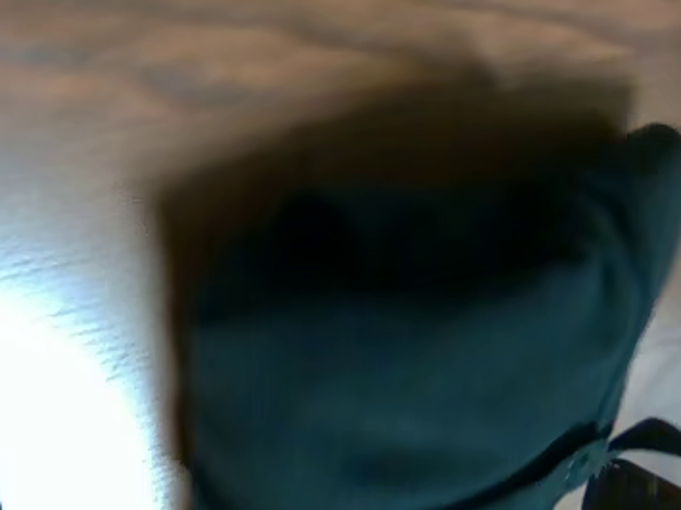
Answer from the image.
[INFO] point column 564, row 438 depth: 8 in
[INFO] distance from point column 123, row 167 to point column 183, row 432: 4 in
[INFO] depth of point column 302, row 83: 7 in
